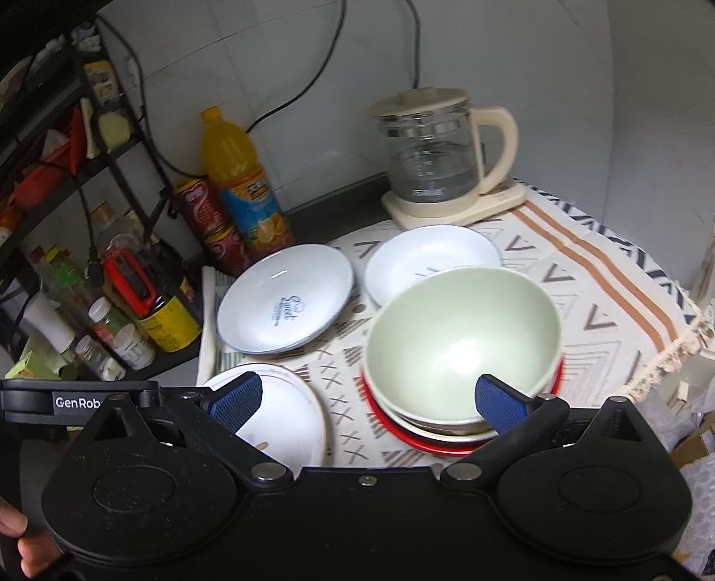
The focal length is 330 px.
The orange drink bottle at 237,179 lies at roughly 450 mm from the camera.
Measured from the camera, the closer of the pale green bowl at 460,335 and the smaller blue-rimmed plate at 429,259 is the pale green bowl.
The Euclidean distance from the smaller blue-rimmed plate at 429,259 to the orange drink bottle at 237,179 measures 307 mm.
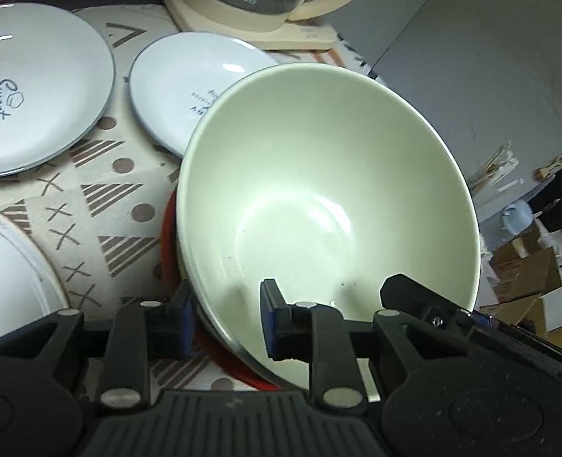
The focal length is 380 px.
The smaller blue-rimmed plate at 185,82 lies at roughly 340 mm from the camera.
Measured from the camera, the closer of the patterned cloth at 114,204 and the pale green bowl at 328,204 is the pale green bowl.
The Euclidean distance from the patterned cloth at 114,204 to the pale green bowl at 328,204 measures 158 mm.
